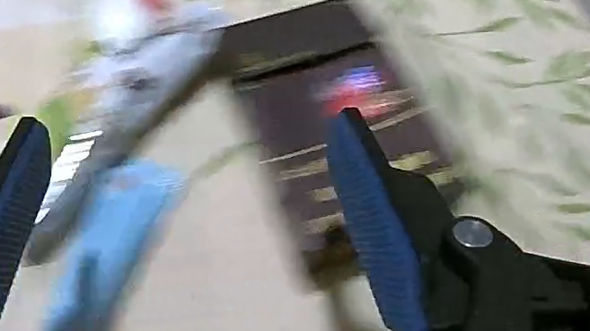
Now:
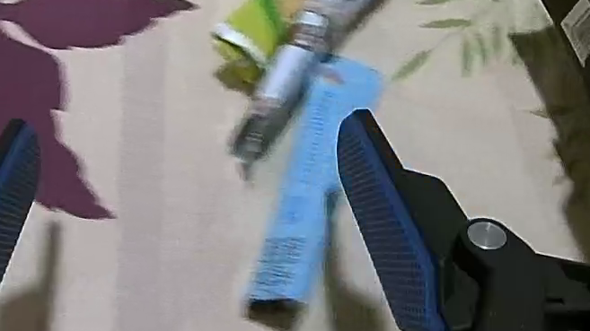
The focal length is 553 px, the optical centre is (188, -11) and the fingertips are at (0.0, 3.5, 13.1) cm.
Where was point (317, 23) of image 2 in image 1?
[95, 133]
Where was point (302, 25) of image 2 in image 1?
[76, 138]
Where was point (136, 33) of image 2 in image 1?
out of view
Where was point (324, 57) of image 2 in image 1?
[114, 162]
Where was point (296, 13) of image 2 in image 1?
[78, 123]
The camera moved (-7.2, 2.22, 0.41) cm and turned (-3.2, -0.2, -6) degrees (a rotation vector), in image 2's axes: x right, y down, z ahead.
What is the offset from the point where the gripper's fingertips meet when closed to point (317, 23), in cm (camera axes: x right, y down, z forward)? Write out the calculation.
Same point in image 1: (95, 133)
Lens distortion: small
With the camera's turn undone = (95, 133) rotated by (3.2, 0.2, 6) degrees = (85, 90)
Parallax in x = 85 - 317 = -232 px
Pixels from centre = 85 - 188 = -103 px
Depth = (focal length * move right - pixels from centre * move ahead) / parallax = (553 * (-7.2) - (-103) * 0.41) / (-232) = (-3981.6 - (-42.23)) / (-232) = -3939.37 / (-232) = 17.0 cm
Right of the camera = (x - centre x) * depth / focal length = (317 - 188) * 17.0 / 553 = 4.0 cm
Down from the camera = (y - centre y) * depth / focal length = (23 - (-11)) * 17.0 / 553 = 1.0 cm
Offset = (right, down, depth) - fingertips = (4.0, 1.0, 17.0) - (0.0, 3.5, 13.1) = (4.0, -2.5, 3.9) cm
Is that point where the fingertips would close? no
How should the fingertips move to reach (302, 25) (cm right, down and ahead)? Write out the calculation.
Same point in image 1: (76, 138)
Lens distortion: small
With the camera's turn undone = (76, 138) rotated by (3.2, 0.2, 6) degrees = (66, 93)
Parallax in x = 66 - 302 = -236 px
Pixels from centre = 66 - 188 = -122 px
Depth = (focal length * move right - pixels from centre * move ahead) / parallax = (553 * (-7.2) - (-122) * 0.41) / (-236) = (-3981.6 - (-50.02)) / (-236) = -3931.58 / (-236) = 16.7 cm
Right of the camera = (x - centre x) * depth / focal length = (302 - 188) * 16.7 / 553 = 3.4 cm
Down from the camera = (y - centre y) * depth / focal length = (25 - (-11)) * 16.7 / 553 = 1.1 cm
Offset = (right, down, depth) - fingertips = (3.4, 1.1, 16.7) - (0.0, 3.5, 13.1) = (3.4, -2.4, 3.6) cm
Is that point where the fingertips would close? no
